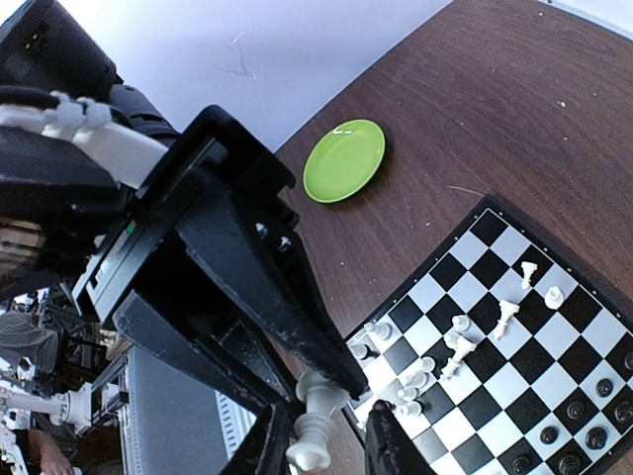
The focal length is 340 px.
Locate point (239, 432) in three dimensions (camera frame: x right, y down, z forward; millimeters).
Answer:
(-121, 292, 428)

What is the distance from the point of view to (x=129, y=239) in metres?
0.104

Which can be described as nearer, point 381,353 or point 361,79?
point 381,353

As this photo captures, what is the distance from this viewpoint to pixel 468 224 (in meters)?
0.337

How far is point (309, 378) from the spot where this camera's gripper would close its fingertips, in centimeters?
1.9

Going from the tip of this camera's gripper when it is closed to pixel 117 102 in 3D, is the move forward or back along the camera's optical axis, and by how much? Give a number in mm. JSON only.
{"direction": "forward", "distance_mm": 51}

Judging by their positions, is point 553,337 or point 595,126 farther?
point 595,126

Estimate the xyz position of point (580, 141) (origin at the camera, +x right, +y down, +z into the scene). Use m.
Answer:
(0.295, -0.107, 0.294)

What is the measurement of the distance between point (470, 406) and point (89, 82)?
35.6 cm

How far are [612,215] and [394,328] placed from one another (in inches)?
10.33

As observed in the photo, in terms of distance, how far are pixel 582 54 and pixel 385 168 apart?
343 mm

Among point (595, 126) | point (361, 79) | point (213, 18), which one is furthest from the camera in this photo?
point (361, 79)

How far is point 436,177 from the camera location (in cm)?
40.7

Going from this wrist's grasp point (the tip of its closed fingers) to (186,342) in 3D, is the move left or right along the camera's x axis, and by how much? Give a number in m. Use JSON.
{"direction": "left", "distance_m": 0.045}

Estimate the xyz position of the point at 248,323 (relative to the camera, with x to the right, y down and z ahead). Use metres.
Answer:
(-0.031, 0.037, 0.137)

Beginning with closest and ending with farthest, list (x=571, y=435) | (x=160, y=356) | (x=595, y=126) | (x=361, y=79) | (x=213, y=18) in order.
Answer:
(x=160, y=356) < (x=571, y=435) < (x=595, y=126) < (x=213, y=18) < (x=361, y=79)

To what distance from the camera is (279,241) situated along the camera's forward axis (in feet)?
0.440

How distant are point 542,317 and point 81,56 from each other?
367 millimetres

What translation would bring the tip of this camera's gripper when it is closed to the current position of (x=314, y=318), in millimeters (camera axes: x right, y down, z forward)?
(-4, -24, 29)

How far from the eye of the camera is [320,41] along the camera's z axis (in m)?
0.572

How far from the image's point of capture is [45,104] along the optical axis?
0.061 m

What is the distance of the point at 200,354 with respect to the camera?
0.319 ft

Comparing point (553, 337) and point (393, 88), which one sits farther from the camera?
point (393, 88)

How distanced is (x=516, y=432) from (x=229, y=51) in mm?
698

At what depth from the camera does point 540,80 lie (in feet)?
1.156

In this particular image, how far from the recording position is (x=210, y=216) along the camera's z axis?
0.098 meters

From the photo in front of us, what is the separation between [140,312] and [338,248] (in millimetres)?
373
